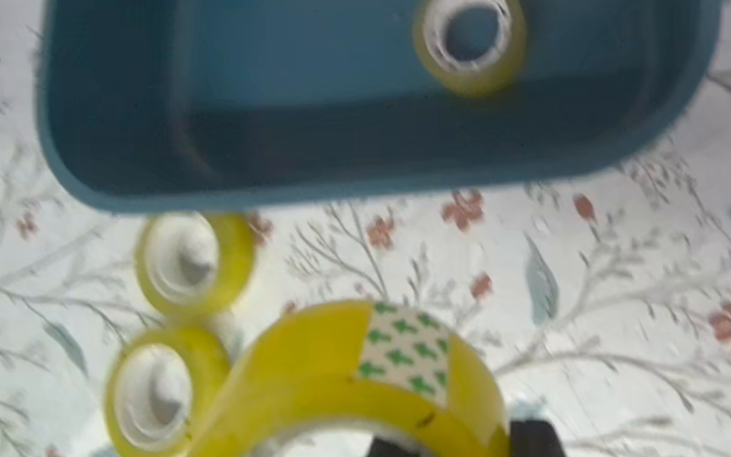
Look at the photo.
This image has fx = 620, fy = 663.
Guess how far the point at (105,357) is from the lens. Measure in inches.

12.4 in or so.

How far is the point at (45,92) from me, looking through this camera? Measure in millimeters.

Estimated at 250 mm.

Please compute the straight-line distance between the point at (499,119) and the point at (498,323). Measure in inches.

Approximately 2.9 in.

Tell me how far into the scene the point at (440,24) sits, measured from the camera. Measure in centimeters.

Depth: 24.2 cm.

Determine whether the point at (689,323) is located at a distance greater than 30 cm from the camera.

Nope

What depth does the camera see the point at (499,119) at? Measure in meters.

I'd say 0.244 m.

